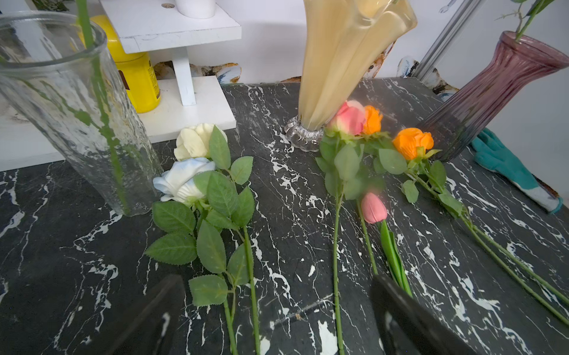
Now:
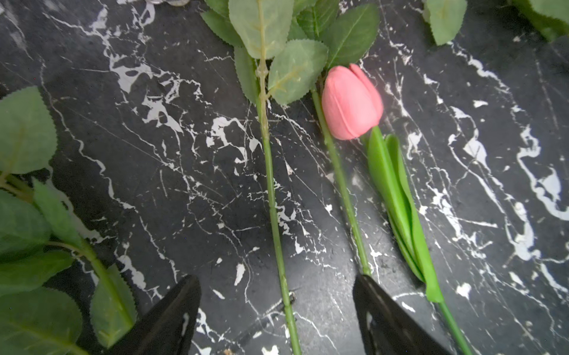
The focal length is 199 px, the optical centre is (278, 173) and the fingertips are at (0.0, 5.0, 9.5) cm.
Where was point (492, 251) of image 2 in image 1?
[444, 309]
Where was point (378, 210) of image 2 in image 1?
[384, 264]
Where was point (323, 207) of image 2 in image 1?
[357, 252]
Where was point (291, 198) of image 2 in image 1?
[342, 242]
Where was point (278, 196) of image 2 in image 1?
[336, 239]
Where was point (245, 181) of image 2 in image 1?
[321, 226]
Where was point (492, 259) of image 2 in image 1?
[445, 313]
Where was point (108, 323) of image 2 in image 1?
[237, 271]
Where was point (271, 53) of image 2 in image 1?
[347, 179]
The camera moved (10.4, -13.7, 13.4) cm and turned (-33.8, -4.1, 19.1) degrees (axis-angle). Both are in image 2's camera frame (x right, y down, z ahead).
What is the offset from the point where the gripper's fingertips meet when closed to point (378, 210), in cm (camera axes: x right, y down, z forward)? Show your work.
Same point in image 1: (384, 264)
Lens distortion: small, but non-square pixels can throw off triangulation
Depth by eye: about 15.2 cm
Right of the camera: about 7.7 cm
Down from the camera: about 2.6 cm
From the fingertips = (right, down, depth) - fingertips = (7.7, 2.6, 15.2) - (0.0, 5.0, 9.5) = (7.7, -2.4, 5.7) cm
Would the fingertips close on that exact spot? no
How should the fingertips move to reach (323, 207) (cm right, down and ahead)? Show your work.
Same point in image 1: (357, 252)
Lens distortion: small
Without the rotation = (357, 252) rotated by (33.8, 4.1, -19.1) degrees = (375, 99)
Disparity in y = 99 - 207 = -108 px
Pixels from centre = 99 - 173 = -74 px
Depth = (focal length * move down - pixels from centre * move ahead) / disparity = (199 * (-13.7) - (-74) * 13.4) / (-108) = (-2726.3 - (-991.6)) / (-108) = -1734.7 / (-108) = 16.1 cm
Right of the camera: about 3.6 cm
Down from the camera: about 2.6 cm
From the fingertips = (right, down, depth) - fingertips = (3.6, 2.6, 16.1) - (0.0, 5.0, 9.5) = (3.6, -2.4, 6.6) cm
Would the fingertips close on that exact spot? no
